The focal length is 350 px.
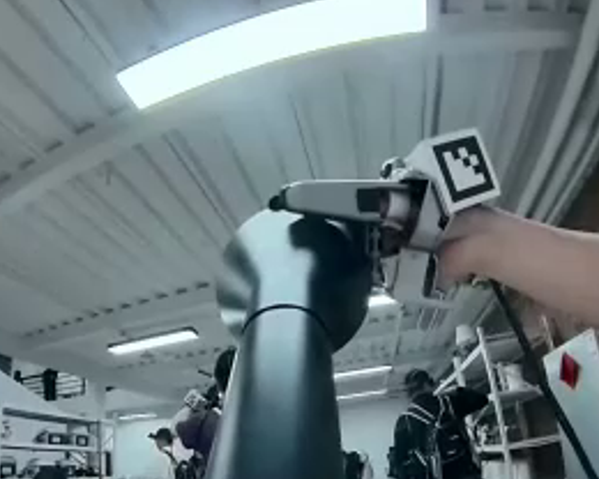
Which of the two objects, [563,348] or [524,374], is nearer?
[563,348]

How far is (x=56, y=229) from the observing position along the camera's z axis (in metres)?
2.376

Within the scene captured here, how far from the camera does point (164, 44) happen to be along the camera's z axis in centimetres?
159.1

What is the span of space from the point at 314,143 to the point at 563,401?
2.045 m

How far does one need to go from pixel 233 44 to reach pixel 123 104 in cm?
80.9

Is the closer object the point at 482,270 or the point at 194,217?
the point at 482,270

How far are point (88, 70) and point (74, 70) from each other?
68mm

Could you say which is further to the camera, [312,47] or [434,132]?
[434,132]

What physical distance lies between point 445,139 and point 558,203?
2568 mm

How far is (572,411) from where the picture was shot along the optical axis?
4.730 feet

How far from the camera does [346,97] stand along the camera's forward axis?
2.016 m

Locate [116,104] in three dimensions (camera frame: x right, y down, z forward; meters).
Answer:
(-0.931, -0.767, 1.770)

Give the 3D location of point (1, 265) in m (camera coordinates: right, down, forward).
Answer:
(-2.599, 0.047, 2.498)

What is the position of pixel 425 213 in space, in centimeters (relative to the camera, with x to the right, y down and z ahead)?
(9.9, -2.4, 28.3)

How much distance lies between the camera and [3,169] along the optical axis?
6.010ft

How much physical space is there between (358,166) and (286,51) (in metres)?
1.186

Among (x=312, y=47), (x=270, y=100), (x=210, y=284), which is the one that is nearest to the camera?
(x=312, y=47)

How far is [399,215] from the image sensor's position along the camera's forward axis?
11.85 inches

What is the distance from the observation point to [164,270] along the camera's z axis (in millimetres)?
3114

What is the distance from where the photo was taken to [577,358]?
4.848 ft

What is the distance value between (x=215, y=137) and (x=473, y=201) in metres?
1.996

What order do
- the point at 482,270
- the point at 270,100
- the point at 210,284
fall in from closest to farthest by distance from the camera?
1. the point at 482,270
2. the point at 270,100
3. the point at 210,284

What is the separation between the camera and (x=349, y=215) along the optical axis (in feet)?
0.974
